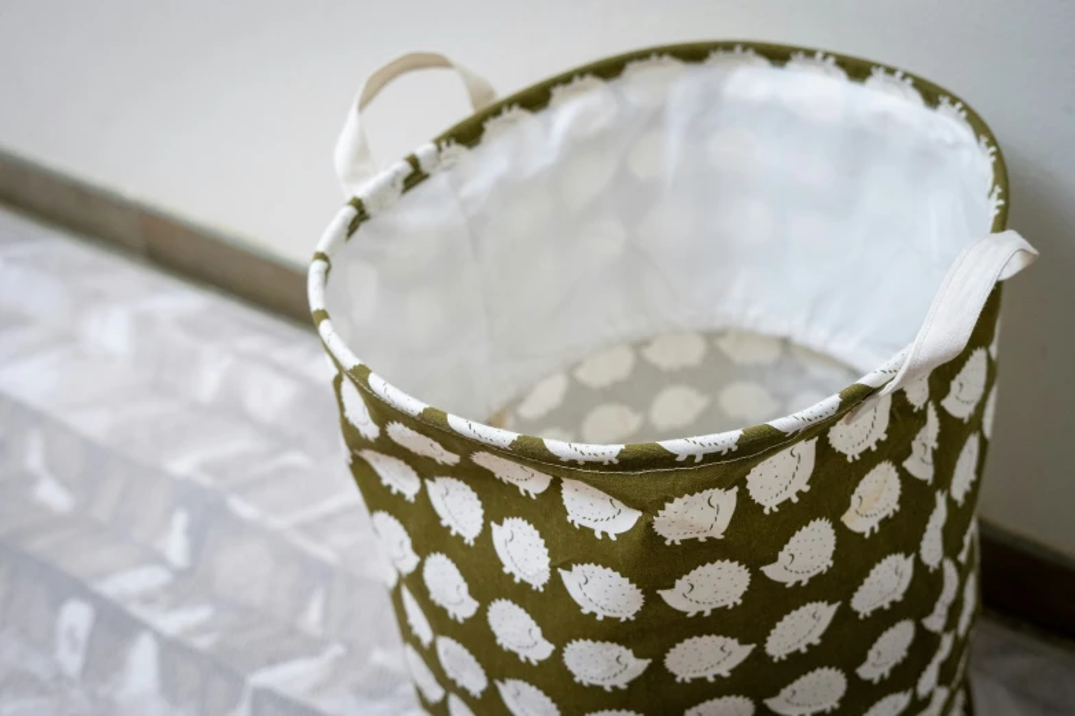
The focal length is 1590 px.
[INFO] the basket handle loop at x=961, y=302 width estimate (inches): 0.8
[INFO] the basket opening at x=666, y=228 len (inches): 16.1
[INFO] estimated depth of the white fabric handle at x=354, y=130 (inches): 33.2
[INFO] farther of the basket handle loop at x=961, y=302 and the basket opening at x=666, y=228: basket opening
